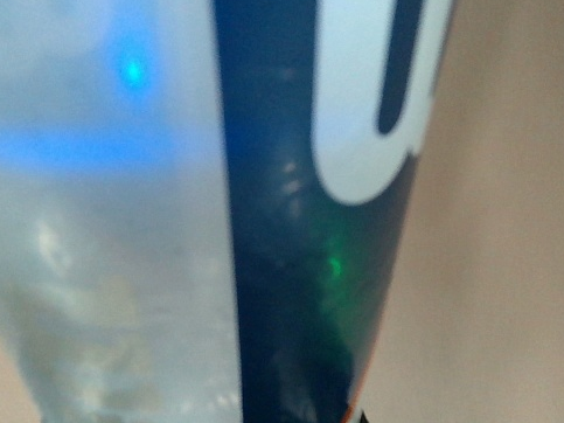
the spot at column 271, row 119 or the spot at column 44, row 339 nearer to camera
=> the spot at column 44, row 339
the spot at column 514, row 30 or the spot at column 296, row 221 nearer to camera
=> the spot at column 514, row 30
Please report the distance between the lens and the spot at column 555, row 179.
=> 17.5 centimetres
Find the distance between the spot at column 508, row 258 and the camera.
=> 18.3 centimetres
